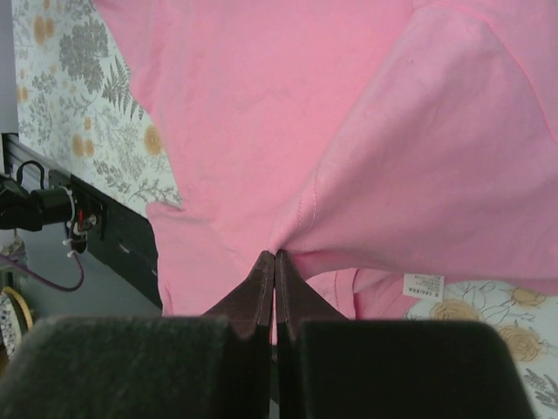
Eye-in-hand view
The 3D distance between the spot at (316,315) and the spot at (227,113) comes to 13 inches.
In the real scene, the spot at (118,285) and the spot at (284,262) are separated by 21 inches, point to point.
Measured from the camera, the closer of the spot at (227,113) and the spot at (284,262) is the spot at (284,262).
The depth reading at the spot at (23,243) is 33 inches.
